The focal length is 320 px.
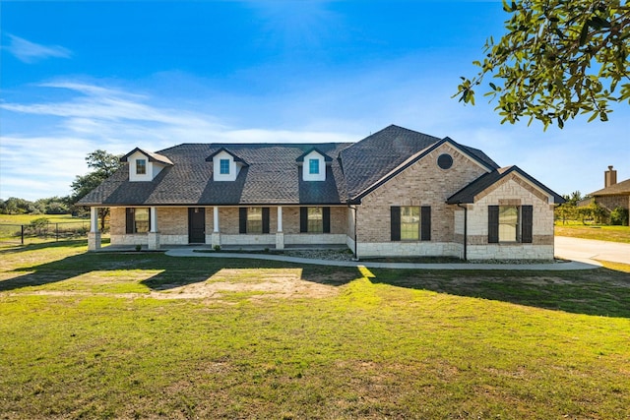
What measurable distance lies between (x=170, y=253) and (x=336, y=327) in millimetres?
14171

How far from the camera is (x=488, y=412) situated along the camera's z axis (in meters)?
3.93

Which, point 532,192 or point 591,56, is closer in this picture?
point 591,56

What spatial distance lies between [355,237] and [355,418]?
41.4 ft

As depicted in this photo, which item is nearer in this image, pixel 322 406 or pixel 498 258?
pixel 322 406

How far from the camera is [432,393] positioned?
4.33 metres

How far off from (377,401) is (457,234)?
1369 cm

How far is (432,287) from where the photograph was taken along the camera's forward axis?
1052 centimetres

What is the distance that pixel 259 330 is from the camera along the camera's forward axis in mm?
6660

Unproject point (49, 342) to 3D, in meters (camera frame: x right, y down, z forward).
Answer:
(-5.03, 2.52, 6.01)

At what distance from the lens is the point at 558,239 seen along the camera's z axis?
25.4 meters

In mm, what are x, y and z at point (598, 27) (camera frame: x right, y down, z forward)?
(2871, -1858, 3217)

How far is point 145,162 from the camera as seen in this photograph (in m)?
21.6

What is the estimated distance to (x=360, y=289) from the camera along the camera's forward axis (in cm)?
1024

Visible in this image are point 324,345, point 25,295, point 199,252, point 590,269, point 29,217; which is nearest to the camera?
point 324,345

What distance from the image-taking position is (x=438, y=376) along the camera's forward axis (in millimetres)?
4770

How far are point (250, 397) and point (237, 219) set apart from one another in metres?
17.2

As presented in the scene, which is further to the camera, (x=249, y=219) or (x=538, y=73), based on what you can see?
(x=249, y=219)

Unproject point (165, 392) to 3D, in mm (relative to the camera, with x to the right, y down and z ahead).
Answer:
(-2067, 2538, 4395)

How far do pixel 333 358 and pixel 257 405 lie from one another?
1.64m

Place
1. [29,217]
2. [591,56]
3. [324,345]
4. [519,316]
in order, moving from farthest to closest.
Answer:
[29,217], [519,316], [324,345], [591,56]

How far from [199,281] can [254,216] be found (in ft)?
31.9

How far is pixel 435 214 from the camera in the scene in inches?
658
